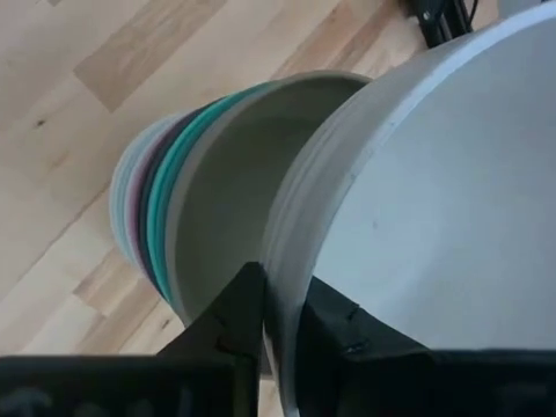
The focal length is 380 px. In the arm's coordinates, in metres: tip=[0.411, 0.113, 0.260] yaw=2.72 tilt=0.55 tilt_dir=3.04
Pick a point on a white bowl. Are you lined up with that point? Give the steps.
White bowl: pixel (462, 220)
Spot straight below the gripper: (92, 179)
Error right in the picture ≈ 0.087 m
Error up in the picture ≈ 0.008 m (as if seen from straight overhead; perspective puts the point's pixel below the landing spot)
Picture right, in the arm's axes = (cos(yaw), sin(yaw)) = (cos(2.72), sin(2.72)) = (-0.912, 0.409)
Picture up, in the arm's axes = (-sin(yaw), cos(yaw)) = (-0.409, -0.912)
Move = error right · picture right + error up · picture up = 0.087 · (-0.912, 0.409) + 0.008 · (-0.409, -0.912) = (-0.083, 0.028) m
New position = tip + move = (0.411, 0.113) + (-0.083, 0.028) = (0.328, 0.141) m
Length of the move = √((-0.083)² + 0.028²) = 0.088 m
Lined up (within 0.02 m)? 0.088 ≥ 0.02, so no
